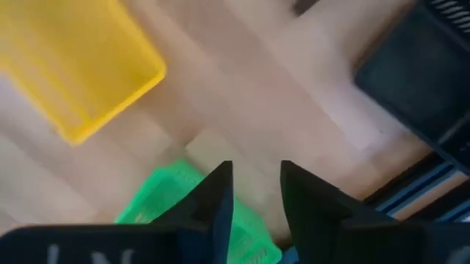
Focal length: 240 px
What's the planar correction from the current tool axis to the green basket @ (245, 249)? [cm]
0.4 cm right, 18.0 cm down.
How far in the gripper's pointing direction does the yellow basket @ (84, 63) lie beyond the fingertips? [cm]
16.6 cm.
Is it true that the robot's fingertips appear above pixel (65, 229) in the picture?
Yes.
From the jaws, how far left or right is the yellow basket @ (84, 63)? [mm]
172 mm left.
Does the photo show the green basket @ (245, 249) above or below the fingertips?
Below.
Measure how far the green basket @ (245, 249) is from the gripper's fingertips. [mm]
217 mm.
